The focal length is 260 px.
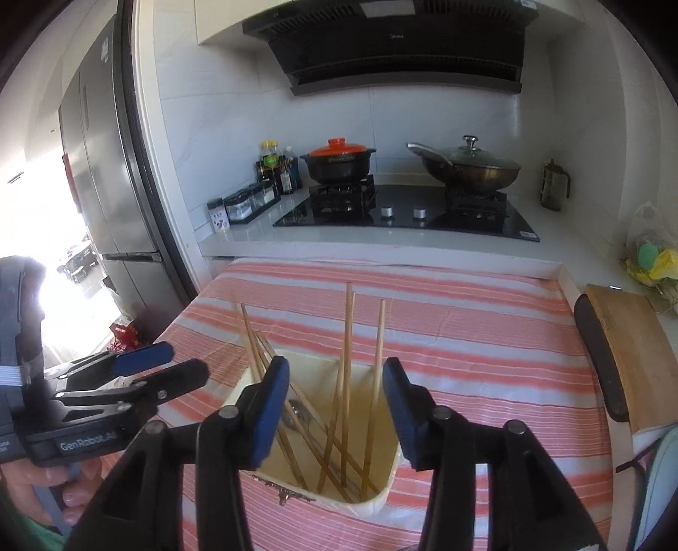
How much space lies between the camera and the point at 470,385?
1.019 feet

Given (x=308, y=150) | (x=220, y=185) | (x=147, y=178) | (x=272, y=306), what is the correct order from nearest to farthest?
(x=272, y=306)
(x=147, y=178)
(x=220, y=185)
(x=308, y=150)

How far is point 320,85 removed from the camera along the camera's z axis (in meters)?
0.757

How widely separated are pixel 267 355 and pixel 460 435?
23.2 centimetres

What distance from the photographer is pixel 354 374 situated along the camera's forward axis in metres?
0.235

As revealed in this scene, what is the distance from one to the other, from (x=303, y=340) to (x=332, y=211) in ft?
1.527

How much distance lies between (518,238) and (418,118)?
0.624 metres

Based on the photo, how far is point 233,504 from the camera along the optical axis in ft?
0.146

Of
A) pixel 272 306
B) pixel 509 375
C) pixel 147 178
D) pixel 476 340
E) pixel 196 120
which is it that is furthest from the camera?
pixel 196 120

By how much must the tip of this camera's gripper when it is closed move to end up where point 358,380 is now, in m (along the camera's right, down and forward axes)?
(0.021, 0.046, 0.105)

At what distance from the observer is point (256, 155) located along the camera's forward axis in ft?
3.171

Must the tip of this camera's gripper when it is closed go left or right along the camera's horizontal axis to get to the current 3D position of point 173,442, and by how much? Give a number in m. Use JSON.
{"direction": "left", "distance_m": 0.056}

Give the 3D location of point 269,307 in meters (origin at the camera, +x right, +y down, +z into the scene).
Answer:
(-0.132, 0.031, 0.517)

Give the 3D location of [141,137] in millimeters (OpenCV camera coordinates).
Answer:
(-543, -437, 481)

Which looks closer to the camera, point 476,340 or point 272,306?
point 476,340

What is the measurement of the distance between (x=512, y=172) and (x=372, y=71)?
0.597 m

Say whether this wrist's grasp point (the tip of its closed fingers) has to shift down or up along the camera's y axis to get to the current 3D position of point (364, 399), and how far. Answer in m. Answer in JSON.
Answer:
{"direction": "down", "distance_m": 0.065}

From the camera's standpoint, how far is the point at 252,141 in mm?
922

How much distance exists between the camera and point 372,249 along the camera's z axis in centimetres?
57.5

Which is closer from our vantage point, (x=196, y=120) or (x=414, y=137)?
(x=196, y=120)

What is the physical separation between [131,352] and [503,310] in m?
0.545

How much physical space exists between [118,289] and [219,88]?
127.9 centimetres

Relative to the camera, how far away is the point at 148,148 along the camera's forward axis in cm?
50.5

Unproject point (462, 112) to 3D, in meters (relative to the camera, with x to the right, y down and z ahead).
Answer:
(0.484, -0.686, 0.723)

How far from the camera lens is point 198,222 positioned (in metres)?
0.738

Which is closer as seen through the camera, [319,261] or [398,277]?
[398,277]

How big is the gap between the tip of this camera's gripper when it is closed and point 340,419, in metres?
0.143
